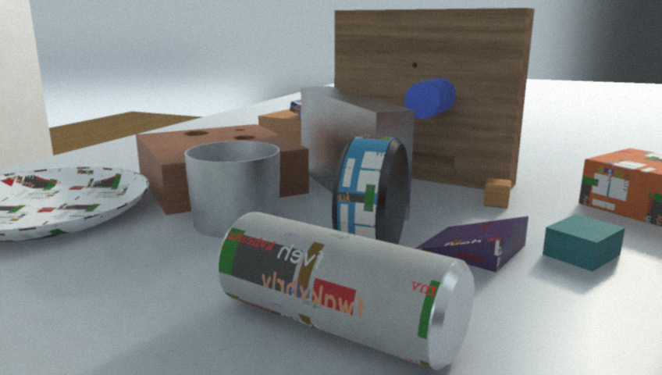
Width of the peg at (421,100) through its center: 3 cm
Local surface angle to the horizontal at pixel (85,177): 36 degrees
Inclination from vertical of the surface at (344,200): 14 degrees
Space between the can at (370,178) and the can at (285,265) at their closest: 3 cm
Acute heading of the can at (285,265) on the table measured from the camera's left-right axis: 32 degrees
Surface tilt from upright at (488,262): 0 degrees
